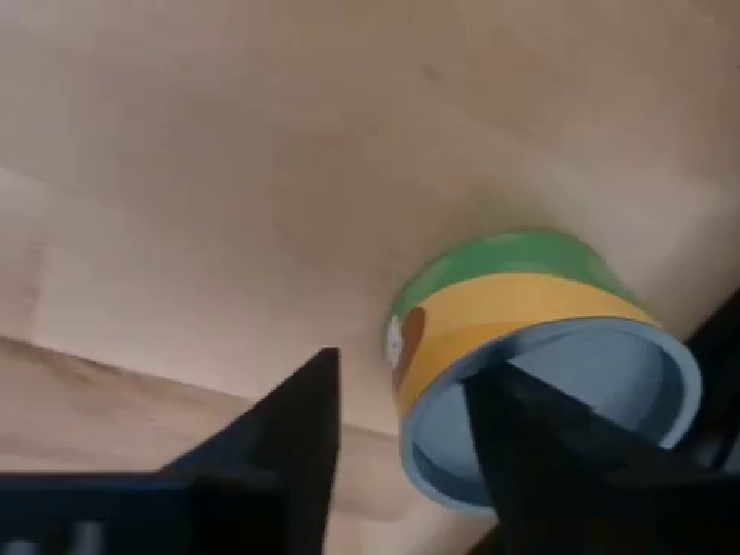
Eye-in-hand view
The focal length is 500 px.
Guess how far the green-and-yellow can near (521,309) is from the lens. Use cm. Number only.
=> 9.2
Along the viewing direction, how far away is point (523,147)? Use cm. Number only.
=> 11.1
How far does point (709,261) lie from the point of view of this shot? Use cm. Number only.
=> 13.4
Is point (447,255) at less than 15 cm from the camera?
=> yes
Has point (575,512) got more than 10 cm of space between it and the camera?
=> no
